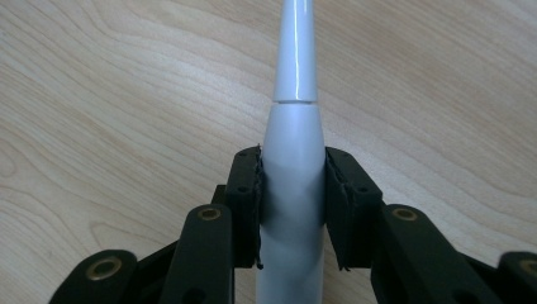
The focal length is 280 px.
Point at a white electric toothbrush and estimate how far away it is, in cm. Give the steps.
Pixel: (291, 127)
Opposite edges: (262, 151), (324, 152)
Span in pixels = sqrt((324 - 262)^2 + (152 - 151)^2) = 62 px
True span: about 2.1 cm
Depth = focal length * true span / span in pixels = 280 * 2.1 / 62 = 9.5 cm
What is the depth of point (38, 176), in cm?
14.7
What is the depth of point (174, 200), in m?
0.140
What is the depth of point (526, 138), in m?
0.130
